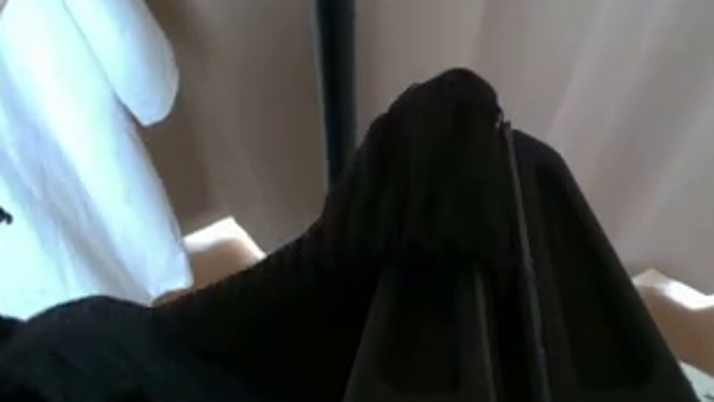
The scene depth at the point at (209, 183) is 114 centimetres.
Weighing the point at (149, 77) against the point at (643, 79) for camera distance, the nearer is the point at (149, 77).
Along the camera's viewing axis, the point at (696, 195) is 105 centimetres out.
In the real scene, the point at (696, 195) and the point at (79, 12) are separated by 86 centimetres, point to point.
Depth-wise, of the point at (79, 12) and the point at (142, 232), the nearer is the point at (79, 12).
The photo places the point at (128, 225) at a depth of 79 centimetres.
